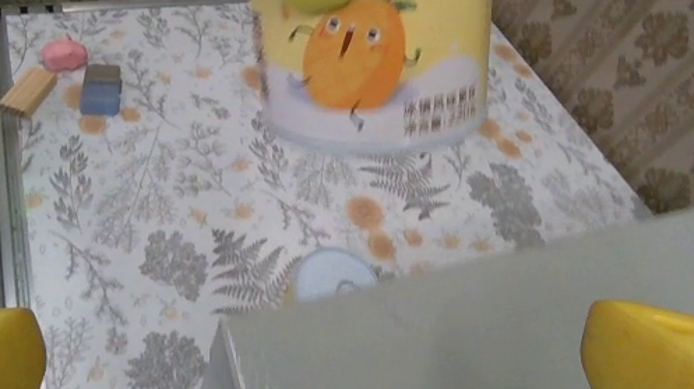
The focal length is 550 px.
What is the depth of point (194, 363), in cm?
44.3
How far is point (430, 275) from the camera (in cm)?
14.2
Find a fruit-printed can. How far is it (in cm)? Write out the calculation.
Position in the image: (379, 74)
Edge pixels: (254, 27), (490, 27)
Apparent size = 490 - 254 = 236 px
Physical size ≈ 6.7 cm
Depth = focal length · physical size / apparent size = 550 · 6.7 / 236 = 15.6 cm
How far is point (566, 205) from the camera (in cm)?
66.0
